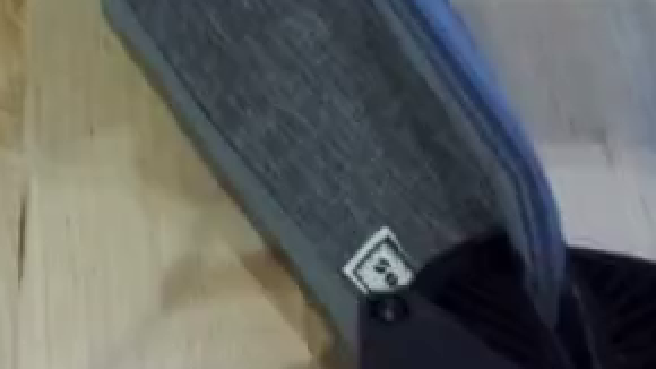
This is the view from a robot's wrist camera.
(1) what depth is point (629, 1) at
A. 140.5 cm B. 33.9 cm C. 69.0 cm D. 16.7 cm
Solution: B.
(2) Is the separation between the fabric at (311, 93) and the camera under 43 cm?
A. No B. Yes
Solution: B.
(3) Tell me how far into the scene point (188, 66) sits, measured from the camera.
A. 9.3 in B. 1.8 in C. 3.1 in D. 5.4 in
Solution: A.
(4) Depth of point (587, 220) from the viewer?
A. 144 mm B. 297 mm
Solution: B.
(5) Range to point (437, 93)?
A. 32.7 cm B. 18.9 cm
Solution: B.
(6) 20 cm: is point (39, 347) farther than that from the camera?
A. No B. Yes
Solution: B.
